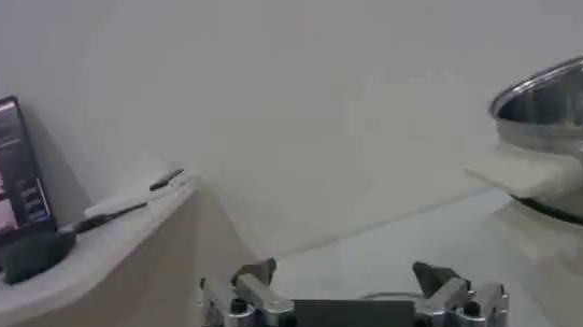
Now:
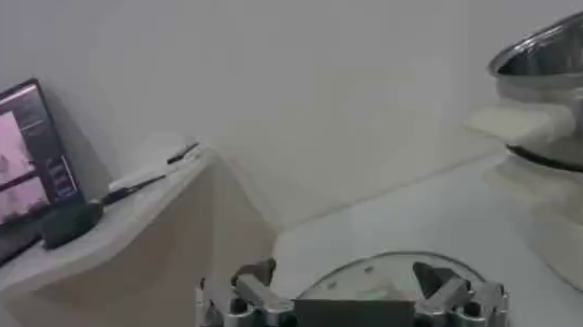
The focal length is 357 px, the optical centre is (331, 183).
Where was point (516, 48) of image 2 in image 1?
[516, 90]
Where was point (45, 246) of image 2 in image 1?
[6, 281]
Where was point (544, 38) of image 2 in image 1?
[544, 80]
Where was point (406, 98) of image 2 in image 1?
[398, 132]
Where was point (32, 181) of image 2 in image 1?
[2, 203]
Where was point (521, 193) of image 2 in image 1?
[523, 243]
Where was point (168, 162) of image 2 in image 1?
[151, 189]
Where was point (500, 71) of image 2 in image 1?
[501, 115]
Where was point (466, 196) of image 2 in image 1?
[458, 234]
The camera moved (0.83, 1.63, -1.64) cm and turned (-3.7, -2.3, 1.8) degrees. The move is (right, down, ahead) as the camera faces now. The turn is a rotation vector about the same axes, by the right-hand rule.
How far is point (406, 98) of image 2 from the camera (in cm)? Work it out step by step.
Match in image 1: (398, 132)
Lens distortion: small
Without the rotation = (398, 132) rotated by (3.7, 2.3, -1.8) degrees = (412, 105)
Disparity in y = 105 − 98 = 7 px, too small to triangulate
Depth by eye ≈ 63.1 cm
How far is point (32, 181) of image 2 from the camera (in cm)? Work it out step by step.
Match in image 1: (2, 203)
Lens distortion: small
Without the rotation = (2, 203) rotated by (3.7, 2.3, -1.8) degrees = (29, 189)
Disparity in y = 189 − 181 = 8 px, too small to triangulate
Depth by eye ≈ 64.8 cm
